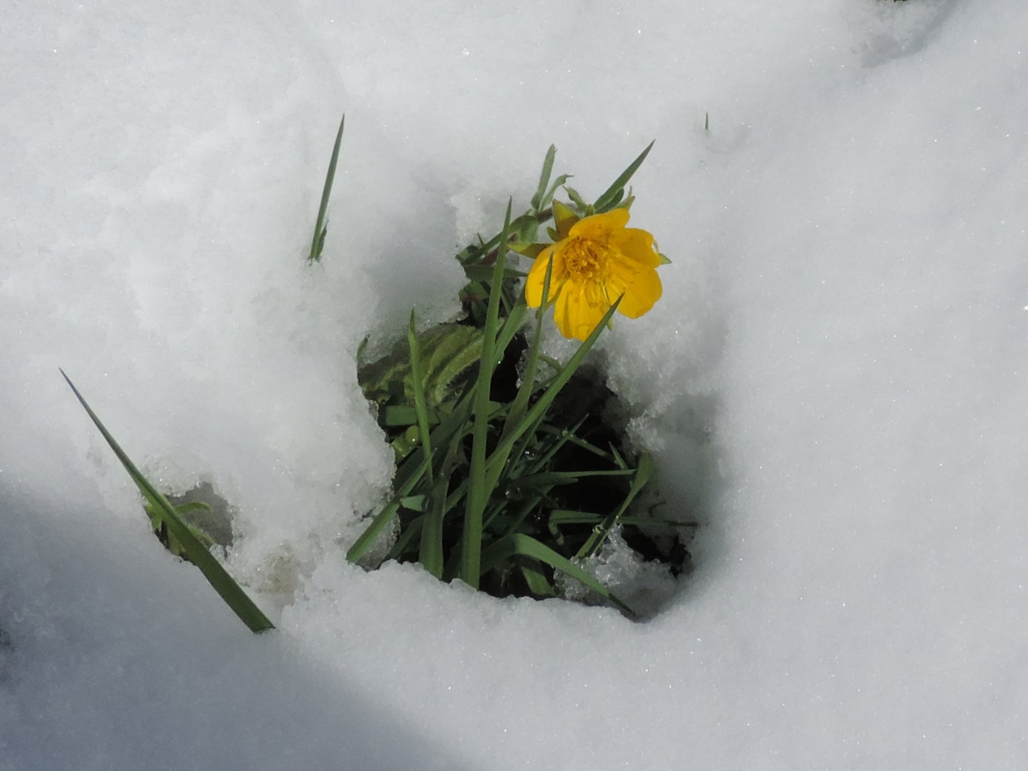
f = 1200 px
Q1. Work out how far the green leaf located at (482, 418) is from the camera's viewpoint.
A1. 21.6 cm.

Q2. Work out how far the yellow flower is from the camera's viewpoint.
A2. 24.1 cm.

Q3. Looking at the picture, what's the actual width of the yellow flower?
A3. 2.8 cm.

